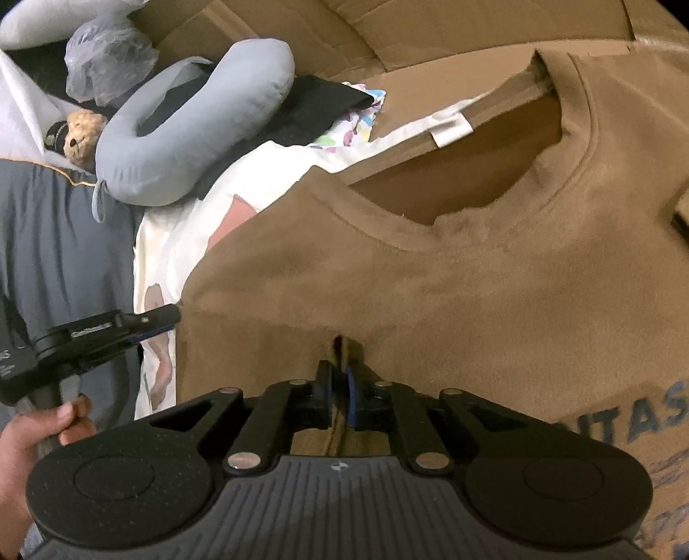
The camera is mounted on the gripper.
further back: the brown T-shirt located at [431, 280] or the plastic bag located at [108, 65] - the plastic bag
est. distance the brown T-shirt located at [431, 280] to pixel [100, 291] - 415 mm
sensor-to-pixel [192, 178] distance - 299 mm
